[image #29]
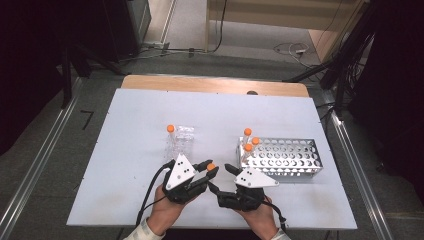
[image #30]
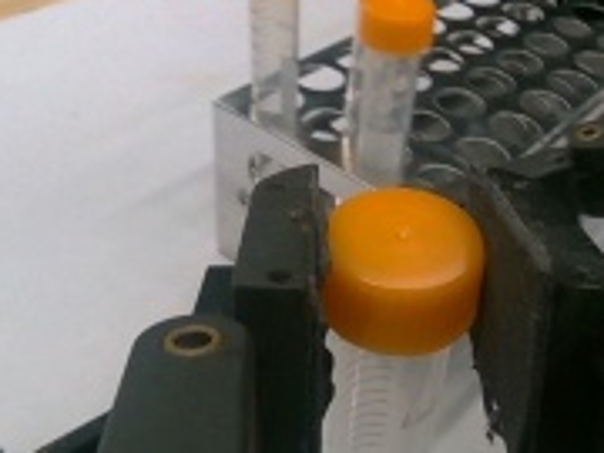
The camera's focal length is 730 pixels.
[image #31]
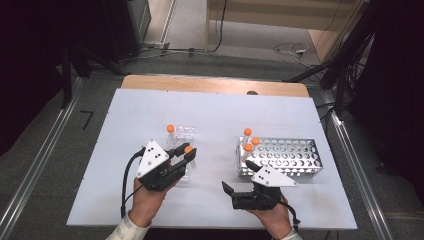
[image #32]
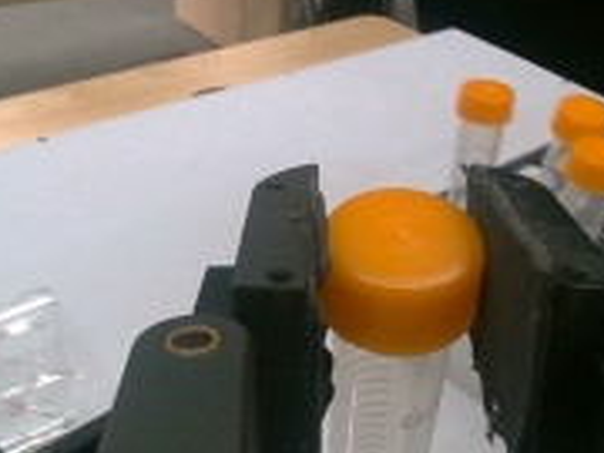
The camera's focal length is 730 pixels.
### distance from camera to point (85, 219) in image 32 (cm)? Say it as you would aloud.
forty centimetres

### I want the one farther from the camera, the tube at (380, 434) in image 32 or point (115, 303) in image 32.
point (115, 303) in image 32

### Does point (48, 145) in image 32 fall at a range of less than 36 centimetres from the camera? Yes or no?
no

